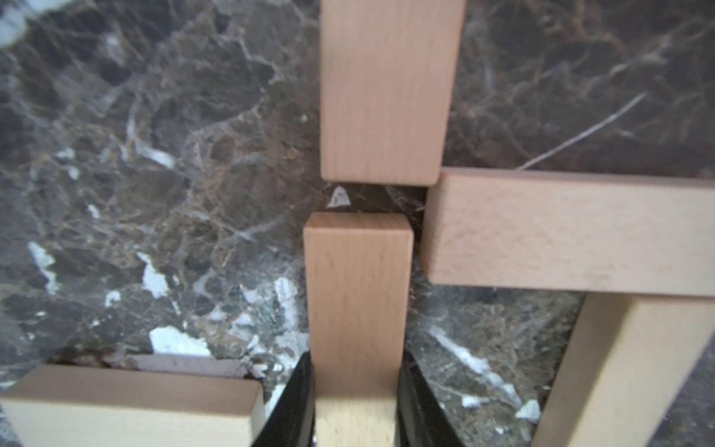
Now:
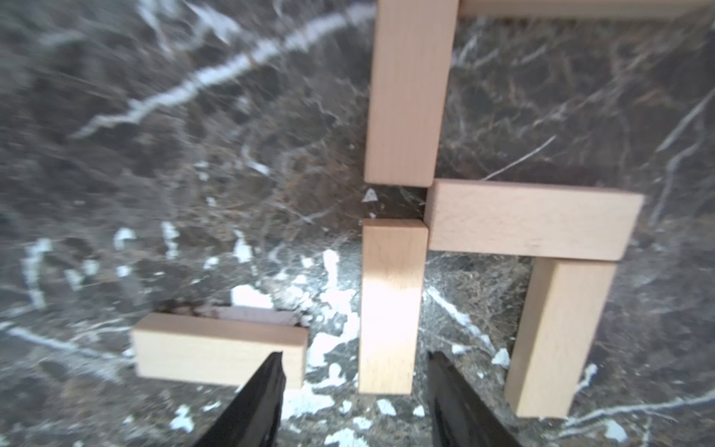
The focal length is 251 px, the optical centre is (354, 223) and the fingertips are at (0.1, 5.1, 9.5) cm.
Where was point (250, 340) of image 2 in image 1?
[172, 409]
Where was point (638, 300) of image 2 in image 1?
out of view
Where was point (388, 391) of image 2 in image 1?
out of view
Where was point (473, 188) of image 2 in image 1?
[506, 185]
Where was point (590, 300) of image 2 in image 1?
[679, 354]
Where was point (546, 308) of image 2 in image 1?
[608, 364]
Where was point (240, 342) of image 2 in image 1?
[159, 411]
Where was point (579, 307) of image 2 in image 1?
[659, 363]
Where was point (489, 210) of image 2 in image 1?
[532, 221]
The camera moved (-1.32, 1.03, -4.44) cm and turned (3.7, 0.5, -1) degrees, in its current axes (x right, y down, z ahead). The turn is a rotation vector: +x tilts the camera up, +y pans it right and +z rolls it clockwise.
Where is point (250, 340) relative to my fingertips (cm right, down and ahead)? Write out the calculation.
Same point in image 1: (172, 409)
Lens distortion: small
Corrected for the turn = (172, 409) rotated by (-3.7, -0.5, 1) degrees = (155, 433)
Parallax in x = 155 - 250 = -95 px
Pixels from centre = 155 - 354 = -199 px
Depth = (focal length · move right - pixels from centre · move ahead) / parallax = (251 · (-1.32) - (-199) · (-4.44)) / (-95) = (-331.32 - 883.56) / (-95) = -1214.88 / (-95) = 12.8 cm
Right of the camera ≈ -5.4 cm
Down from the camera ≈ 5.6 cm
From the fingertips = (right, down, depth) - fingertips = (-5.4, 5.6, 12.8) - (0.1, 5.1, 9.5) = (-5.5, 0.5, 3.3) cm
Would the fingertips close on that exact spot? no
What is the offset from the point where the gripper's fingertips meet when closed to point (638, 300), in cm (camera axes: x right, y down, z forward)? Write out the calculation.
Same point in image 1: out of view, so can't triangulate
Estimated depth ≈ 13.9 cm
Right of the camera ≈ 15.8 cm
Down from the camera ≈ 4.0 cm
From the fingertips = (right, down, depth) - fingertips = (15.8, 4.0, 13.9) - (0.1, 5.1, 9.5) = (15.7, -1.1, 4.4) cm
Would the fingertips close on that exact spot? no
